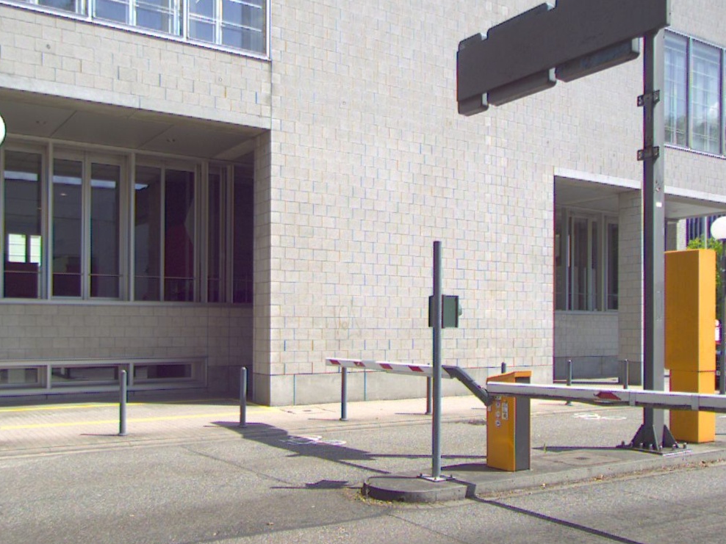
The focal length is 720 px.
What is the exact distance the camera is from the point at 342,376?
1374cm

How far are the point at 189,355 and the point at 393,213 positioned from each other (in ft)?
16.4

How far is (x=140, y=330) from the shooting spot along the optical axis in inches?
549

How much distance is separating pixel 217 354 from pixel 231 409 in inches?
144

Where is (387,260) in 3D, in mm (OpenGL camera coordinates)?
(449, 220, -14491)

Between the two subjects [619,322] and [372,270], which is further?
[619,322]

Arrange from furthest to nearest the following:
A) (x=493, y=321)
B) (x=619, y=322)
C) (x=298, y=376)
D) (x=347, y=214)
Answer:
1. (x=619, y=322)
2. (x=493, y=321)
3. (x=347, y=214)
4. (x=298, y=376)

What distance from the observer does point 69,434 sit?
876cm

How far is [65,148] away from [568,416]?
10296mm

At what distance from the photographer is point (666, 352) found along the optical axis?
937cm

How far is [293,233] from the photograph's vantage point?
43.3 ft

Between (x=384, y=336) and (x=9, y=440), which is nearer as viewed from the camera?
(x=9, y=440)

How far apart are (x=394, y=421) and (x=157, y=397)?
15.0 ft

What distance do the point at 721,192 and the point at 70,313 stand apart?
59.1 feet

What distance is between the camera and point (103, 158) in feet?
46.4

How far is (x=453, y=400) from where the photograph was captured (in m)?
13.7

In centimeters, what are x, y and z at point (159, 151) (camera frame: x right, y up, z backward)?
(-416, 236, -1447)

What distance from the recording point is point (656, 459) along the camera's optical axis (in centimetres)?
797

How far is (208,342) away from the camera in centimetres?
1483

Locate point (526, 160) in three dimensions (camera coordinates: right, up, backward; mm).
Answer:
(3596, 2396, -17062)

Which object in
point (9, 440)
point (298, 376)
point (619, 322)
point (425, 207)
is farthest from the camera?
point (619, 322)

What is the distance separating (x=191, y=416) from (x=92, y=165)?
843 cm

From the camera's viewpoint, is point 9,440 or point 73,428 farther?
point 73,428
